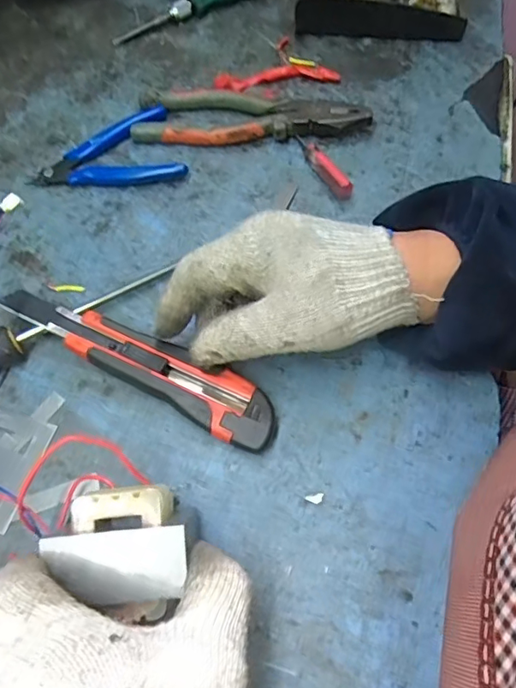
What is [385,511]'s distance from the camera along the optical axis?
0.314 metres

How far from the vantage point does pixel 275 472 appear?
32.7cm

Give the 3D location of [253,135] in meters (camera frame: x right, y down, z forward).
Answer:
(-0.003, -0.171, 0.442)

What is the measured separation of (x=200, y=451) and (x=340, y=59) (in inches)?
15.43

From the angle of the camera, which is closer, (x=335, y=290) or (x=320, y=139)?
(x=335, y=290)

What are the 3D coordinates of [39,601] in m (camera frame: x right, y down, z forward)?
(-0.086, 0.101, 0.220)

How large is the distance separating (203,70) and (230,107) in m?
0.067

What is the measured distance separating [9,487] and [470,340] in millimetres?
278

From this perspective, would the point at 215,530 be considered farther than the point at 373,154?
No

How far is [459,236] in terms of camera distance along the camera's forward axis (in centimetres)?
30.8

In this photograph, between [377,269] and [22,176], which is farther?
[22,176]

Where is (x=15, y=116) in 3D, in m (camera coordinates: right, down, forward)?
(-0.211, -0.199, 0.473)

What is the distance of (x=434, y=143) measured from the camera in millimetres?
448

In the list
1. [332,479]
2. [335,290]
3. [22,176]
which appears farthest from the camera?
[22,176]

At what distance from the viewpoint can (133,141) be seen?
0.448m

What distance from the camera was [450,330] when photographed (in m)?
0.299

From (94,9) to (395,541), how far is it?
1.851 ft

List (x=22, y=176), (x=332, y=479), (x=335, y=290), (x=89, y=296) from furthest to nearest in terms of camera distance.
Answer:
(x=22, y=176) → (x=89, y=296) → (x=332, y=479) → (x=335, y=290)

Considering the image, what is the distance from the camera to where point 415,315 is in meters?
0.313

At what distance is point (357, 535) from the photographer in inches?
12.18

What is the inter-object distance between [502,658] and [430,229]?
0.226 m

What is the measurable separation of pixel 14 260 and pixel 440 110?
371mm

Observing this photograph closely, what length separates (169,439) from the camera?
339mm
